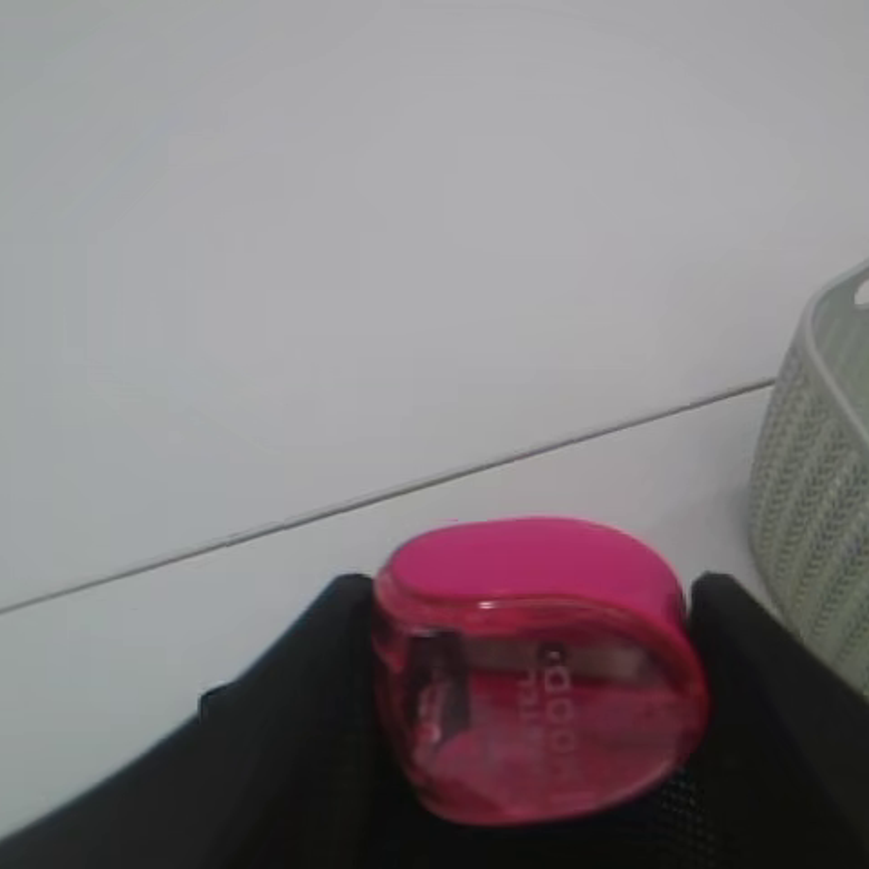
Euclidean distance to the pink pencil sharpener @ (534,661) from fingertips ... 0.7 in.
